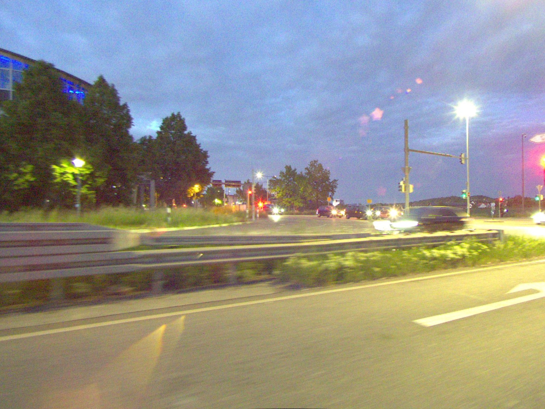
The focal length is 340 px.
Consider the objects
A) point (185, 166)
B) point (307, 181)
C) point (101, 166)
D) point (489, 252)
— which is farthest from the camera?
point (307, 181)

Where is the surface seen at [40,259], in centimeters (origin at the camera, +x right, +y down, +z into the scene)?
(-308, 70, 465)

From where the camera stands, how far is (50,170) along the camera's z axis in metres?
23.8

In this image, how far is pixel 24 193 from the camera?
23.7 meters

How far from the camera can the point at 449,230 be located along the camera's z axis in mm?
11612

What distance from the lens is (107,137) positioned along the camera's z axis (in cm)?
3000

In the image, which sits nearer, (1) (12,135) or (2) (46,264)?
(2) (46,264)

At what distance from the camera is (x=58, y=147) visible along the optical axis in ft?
78.9

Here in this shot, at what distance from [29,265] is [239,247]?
306 cm

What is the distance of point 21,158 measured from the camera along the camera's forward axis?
77.5ft

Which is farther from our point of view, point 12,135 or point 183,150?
point 183,150

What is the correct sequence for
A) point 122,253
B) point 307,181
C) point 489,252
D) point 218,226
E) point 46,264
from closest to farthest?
1. point 46,264
2. point 122,253
3. point 489,252
4. point 218,226
5. point 307,181

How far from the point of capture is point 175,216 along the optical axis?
18.9m

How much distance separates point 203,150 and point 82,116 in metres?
21.8

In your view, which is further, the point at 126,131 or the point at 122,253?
the point at 126,131

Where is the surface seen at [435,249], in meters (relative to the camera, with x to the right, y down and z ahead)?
(4.42, 1.17, 8.81)

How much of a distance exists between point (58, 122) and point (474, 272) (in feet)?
86.7

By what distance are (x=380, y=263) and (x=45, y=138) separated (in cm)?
2678

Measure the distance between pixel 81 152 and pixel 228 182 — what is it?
184ft

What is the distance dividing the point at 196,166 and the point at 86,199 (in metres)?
20.5

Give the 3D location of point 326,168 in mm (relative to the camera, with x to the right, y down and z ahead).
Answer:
(11933, -7459, 72983)

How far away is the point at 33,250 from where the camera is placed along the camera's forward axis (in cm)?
460

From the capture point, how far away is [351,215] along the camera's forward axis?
3634cm
